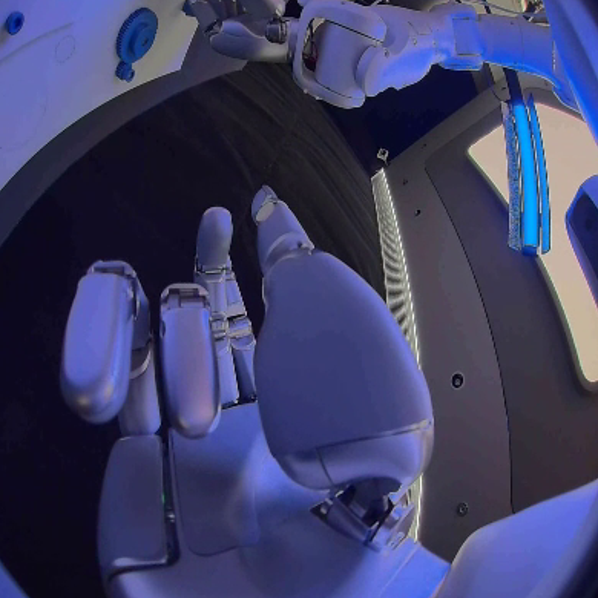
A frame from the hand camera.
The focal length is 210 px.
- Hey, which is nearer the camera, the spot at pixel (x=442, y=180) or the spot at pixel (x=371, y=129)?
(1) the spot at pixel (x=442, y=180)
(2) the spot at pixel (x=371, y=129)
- 1
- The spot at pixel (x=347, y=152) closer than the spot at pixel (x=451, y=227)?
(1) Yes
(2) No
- 2
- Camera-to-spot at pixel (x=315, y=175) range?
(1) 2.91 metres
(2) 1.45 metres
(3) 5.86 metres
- 2
